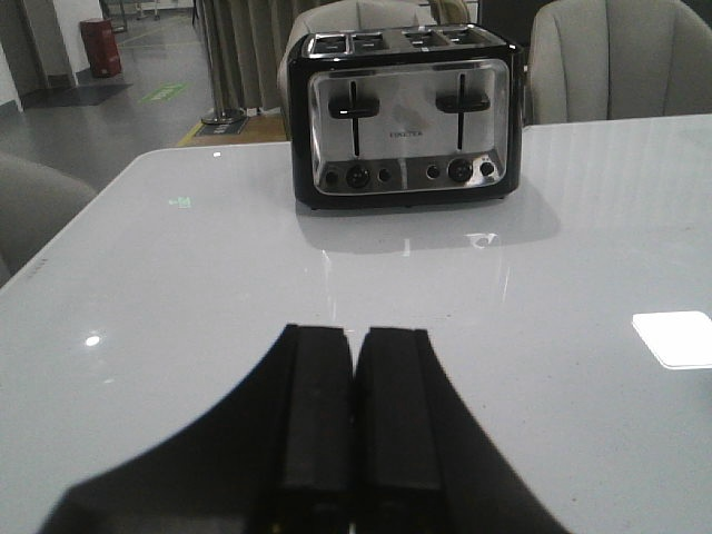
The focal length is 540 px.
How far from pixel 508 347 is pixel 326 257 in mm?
214

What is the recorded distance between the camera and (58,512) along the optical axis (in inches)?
2.32

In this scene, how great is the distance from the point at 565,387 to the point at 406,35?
20.19 inches

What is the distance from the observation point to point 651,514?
28.8 cm

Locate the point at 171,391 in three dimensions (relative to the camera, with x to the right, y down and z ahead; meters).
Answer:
(-0.132, 0.106, 0.391)

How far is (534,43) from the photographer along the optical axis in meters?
1.339

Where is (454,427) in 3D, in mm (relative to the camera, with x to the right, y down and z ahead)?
(15, 28, 84)

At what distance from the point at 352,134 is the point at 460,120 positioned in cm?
12.0

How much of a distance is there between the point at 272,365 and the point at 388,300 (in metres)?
0.385

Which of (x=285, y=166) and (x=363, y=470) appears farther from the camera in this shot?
(x=285, y=166)

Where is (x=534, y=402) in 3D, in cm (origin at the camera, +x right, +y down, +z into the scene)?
(11.8, 10.6, 36.4)

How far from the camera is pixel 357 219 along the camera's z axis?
0.634 meters

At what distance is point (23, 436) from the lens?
1.183ft

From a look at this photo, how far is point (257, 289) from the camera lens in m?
0.508

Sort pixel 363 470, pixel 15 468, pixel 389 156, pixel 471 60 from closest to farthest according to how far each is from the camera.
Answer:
pixel 363 470 < pixel 15 468 < pixel 471 60 < pixel 389 156

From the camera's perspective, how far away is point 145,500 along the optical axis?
6.1cm

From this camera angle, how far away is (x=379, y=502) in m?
0.072

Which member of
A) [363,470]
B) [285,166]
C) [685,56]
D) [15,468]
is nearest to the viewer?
[363,470]

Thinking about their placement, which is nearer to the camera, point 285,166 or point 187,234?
point 187,234

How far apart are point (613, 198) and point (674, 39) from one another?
3.171 feet

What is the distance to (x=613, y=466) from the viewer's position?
0.316m

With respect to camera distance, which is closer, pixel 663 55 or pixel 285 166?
pixel 285 166

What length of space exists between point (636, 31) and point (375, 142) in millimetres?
1109
